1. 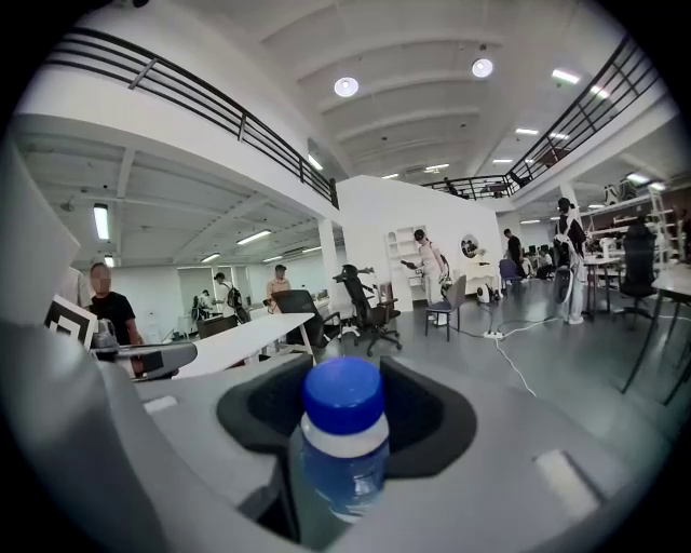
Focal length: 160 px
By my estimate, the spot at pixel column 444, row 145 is 16.3 feet from the camera.
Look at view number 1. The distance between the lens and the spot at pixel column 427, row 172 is 21.9 feet.
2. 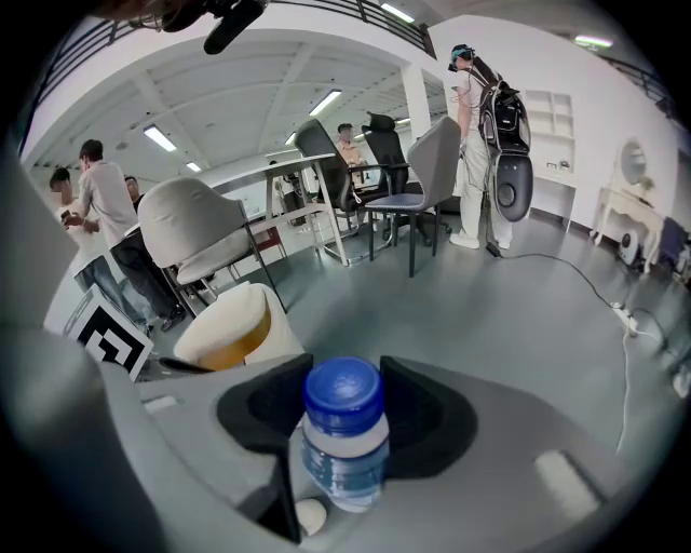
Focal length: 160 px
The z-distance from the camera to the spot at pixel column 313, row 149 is 3.1 feet.
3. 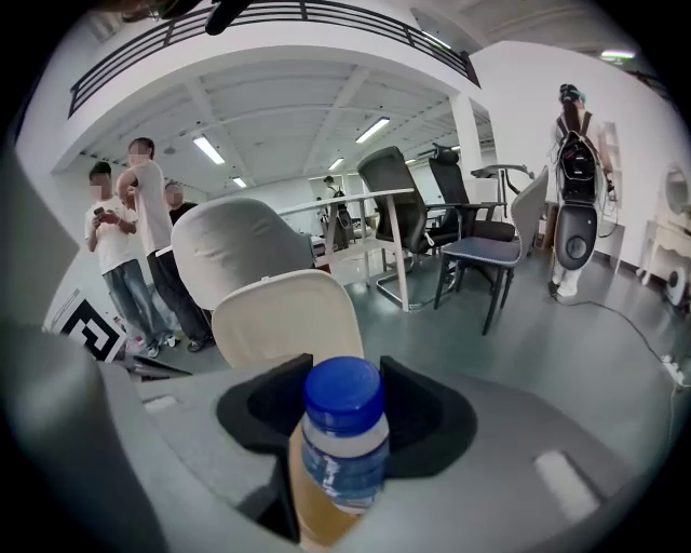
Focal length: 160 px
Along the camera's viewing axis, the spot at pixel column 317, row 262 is 3.1 feet out.
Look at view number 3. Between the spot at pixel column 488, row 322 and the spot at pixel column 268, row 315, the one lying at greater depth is the spot at pixel column 488, row 322.
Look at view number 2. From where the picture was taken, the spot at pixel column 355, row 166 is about 2.9 feet away.
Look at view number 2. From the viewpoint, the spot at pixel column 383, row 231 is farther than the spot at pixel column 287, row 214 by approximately 1.2 feet.
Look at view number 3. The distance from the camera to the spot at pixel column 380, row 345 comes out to 2.7 feet.
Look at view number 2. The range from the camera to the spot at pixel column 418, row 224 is 4.4 feet.
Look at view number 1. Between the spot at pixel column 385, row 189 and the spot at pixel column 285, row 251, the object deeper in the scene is the spot at pixel column 285, row 251.
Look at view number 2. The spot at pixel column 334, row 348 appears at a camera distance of 2.1 feet.
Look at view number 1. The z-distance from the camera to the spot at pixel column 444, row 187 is 16.0 feet.
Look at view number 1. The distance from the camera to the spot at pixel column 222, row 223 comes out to 8.9 feet.
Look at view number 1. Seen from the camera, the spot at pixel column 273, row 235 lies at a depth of 15.5 feet.
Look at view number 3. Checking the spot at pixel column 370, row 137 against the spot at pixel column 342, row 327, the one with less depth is the spot at pixel column 342, row 327.
